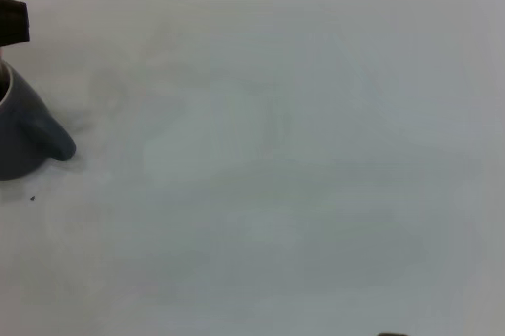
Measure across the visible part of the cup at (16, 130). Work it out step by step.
Actual span ≈ 10.0 cm
Endpoints: (16, 72), (16, 177)
Apparent span = 177 − 72 = 105 px
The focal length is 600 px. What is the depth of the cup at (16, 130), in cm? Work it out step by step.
Distance from the camera = focal length × actual span ÷ apparent span = 600 × 10.0 ÷ 105 = 57.1 cm
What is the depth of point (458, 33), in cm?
62.7
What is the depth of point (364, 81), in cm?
60.4
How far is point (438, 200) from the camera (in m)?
0.53
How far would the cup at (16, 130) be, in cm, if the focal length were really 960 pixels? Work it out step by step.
Distance from the camera = focal length × actual span ÷ apparent span = 960 × 10.0 ÷ 105 = 91.4 cm
